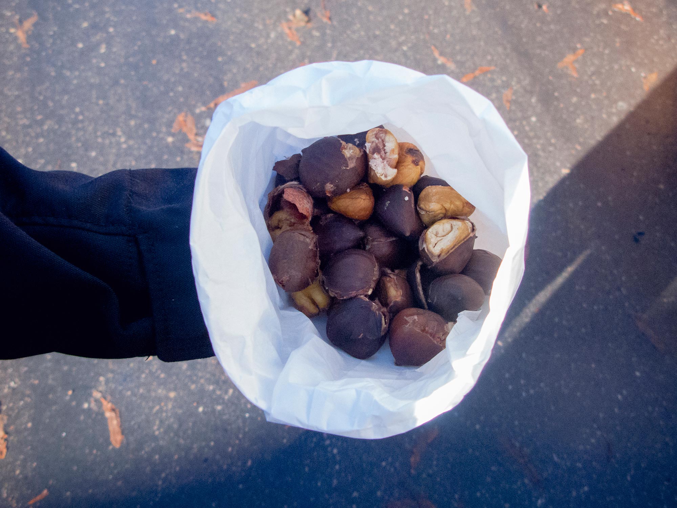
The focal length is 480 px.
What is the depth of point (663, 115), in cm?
35.8
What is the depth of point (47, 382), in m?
0.314
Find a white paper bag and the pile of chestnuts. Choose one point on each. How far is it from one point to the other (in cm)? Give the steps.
White paper bag: at (244, 242), depth ≈ 21.4 cm
Pile of chestnuts: at (375, 245), depth ≈ 24.9 cm
Offset across the image ≈ 6.1 cm
Depth offset = 24.9 − 21.4 = 3.5 cm
Straight-line distance = √(offset across the image² + depth offset²) = √(6.1² + 3.5²) = 7.0 cm
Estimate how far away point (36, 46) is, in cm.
35.5
